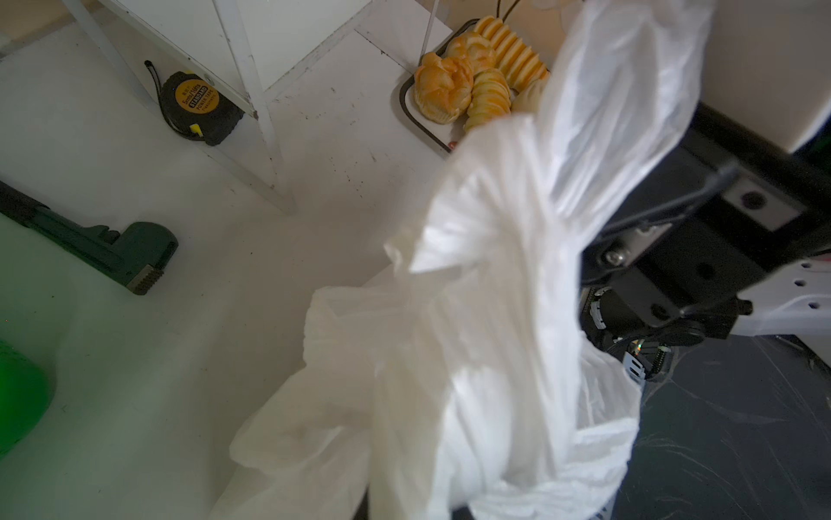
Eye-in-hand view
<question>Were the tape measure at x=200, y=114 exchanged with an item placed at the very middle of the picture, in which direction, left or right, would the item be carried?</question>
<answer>left</answer>
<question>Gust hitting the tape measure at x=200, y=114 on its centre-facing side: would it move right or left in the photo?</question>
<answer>left</answer>
